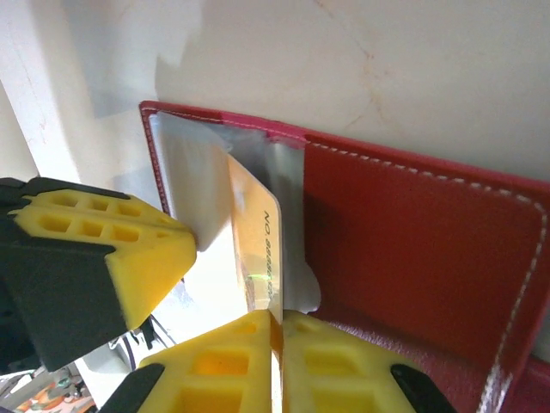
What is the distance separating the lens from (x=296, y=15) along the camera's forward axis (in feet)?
0.273

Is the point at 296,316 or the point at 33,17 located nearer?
the point at 296,316

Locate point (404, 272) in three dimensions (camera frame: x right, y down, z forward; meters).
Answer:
(0.032, 0.016, 0.082)

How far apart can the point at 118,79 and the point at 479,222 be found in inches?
7.08

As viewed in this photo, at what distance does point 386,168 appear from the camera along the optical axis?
0.251ft

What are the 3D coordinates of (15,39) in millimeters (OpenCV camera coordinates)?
(-247, -160, 321)

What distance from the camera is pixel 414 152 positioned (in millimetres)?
74

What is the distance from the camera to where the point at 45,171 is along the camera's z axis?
0.501 m

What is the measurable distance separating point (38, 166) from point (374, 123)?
62.0 cm

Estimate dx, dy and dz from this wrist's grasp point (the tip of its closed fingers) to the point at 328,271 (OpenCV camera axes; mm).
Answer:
(15, -14, 8)

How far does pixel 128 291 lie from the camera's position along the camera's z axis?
119 millimetres

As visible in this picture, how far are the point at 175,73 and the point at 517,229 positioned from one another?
0.125 m

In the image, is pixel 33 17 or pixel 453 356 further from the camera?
pixel 33 17

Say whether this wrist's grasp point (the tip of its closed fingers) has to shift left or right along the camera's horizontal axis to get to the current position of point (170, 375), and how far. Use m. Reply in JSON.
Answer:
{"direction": "left", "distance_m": 0.020}

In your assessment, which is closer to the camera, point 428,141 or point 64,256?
point 428,141

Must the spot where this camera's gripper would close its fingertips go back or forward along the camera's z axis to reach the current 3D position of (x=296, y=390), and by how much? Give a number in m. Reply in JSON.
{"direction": "back", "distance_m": 0.038}

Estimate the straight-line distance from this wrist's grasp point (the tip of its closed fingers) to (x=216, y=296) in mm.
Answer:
61

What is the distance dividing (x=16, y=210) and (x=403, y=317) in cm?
13.3

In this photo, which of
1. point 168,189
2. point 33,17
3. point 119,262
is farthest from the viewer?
point 33,17

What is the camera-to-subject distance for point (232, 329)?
0.254 feet

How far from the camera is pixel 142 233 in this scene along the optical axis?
132mm

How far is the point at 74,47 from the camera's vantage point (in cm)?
20.9

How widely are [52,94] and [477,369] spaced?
0.354 metres

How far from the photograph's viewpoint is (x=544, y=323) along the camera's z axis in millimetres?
66

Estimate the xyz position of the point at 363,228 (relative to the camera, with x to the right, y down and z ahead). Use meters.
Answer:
(0.023, 0.006, 0.087)

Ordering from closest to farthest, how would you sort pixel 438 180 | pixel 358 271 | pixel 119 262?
pixel 438 180 → pixel 358 271 → pixel 119 262

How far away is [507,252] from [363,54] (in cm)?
5.0
